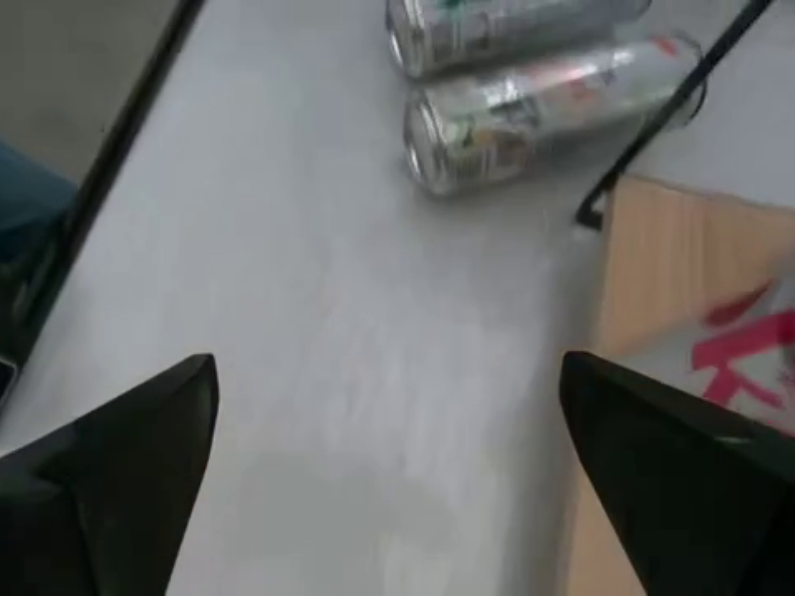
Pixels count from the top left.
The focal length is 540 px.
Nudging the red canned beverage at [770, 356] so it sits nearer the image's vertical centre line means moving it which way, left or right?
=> Left
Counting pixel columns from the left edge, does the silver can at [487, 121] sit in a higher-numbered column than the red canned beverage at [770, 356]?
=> No
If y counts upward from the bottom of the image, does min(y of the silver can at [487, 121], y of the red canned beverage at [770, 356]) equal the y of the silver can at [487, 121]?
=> No
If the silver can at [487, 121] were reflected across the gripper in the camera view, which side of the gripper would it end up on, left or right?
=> Left
